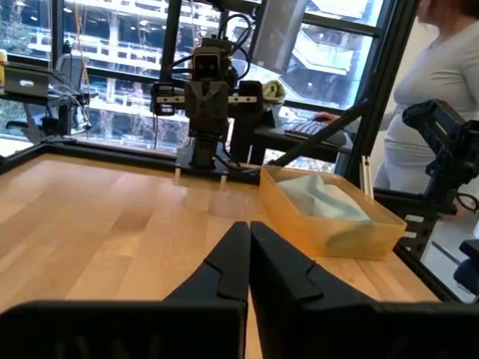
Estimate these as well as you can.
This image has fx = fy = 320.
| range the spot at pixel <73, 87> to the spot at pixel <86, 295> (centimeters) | 233 |
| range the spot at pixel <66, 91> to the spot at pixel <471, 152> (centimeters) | 219 |
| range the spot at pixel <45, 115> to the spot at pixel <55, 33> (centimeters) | 98 |
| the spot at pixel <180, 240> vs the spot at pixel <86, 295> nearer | spot at pixel <86, 295> |
